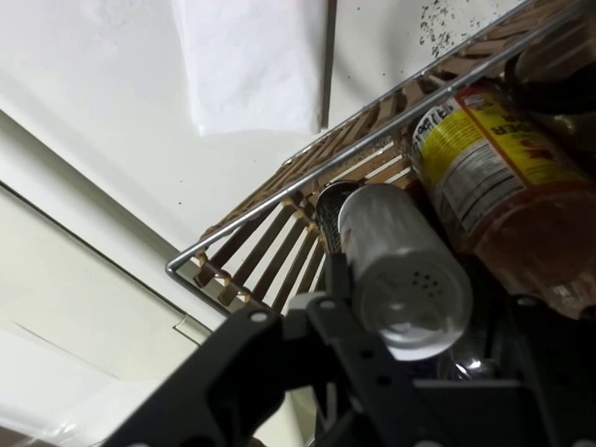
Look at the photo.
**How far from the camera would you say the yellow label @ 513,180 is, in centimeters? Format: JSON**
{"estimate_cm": 19.4}

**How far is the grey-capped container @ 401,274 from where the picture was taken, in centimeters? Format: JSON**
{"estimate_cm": 14.4}

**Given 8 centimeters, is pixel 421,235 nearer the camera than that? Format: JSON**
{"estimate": false}

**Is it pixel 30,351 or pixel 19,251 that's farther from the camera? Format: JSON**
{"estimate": "pixel 30,351"}

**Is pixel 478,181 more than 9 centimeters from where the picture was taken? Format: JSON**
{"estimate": true}

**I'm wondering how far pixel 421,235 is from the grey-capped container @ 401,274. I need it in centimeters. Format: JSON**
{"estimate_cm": 1.7}

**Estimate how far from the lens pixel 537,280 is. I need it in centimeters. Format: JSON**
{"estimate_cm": 19.3}

